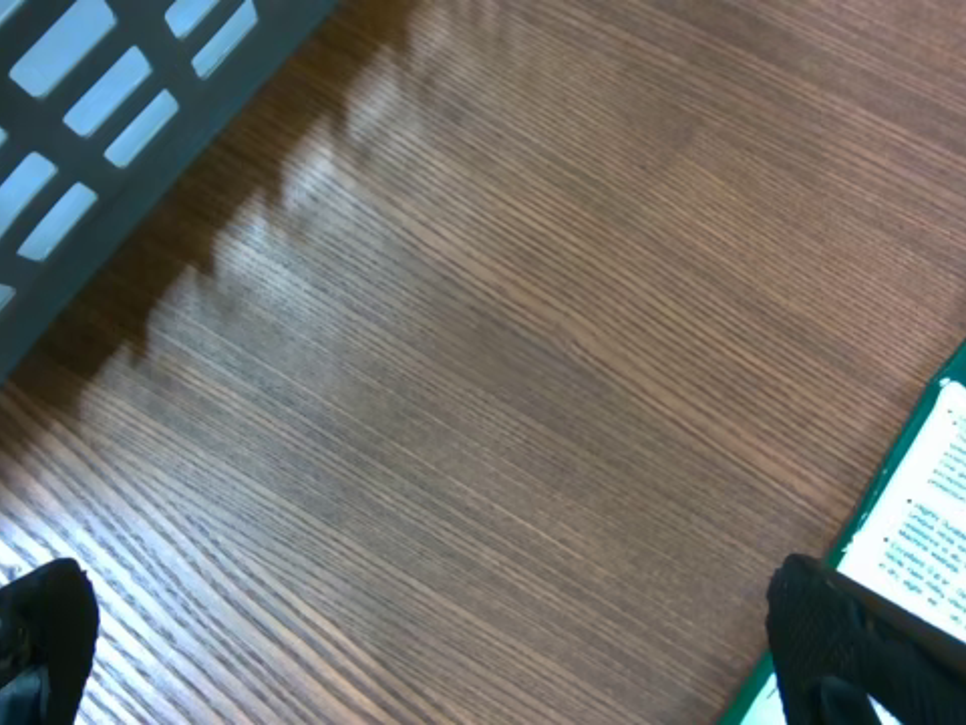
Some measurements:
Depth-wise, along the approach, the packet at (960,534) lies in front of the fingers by 8.9 cm.
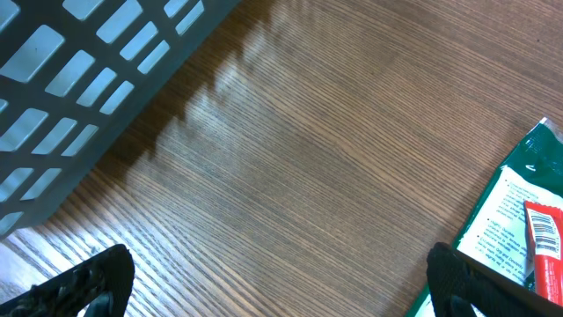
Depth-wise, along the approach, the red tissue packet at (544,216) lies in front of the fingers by 9.2 cm.
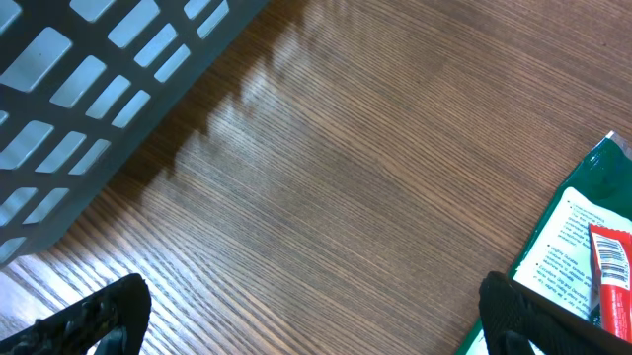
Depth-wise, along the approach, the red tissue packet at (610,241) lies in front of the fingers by 9.3 cm.
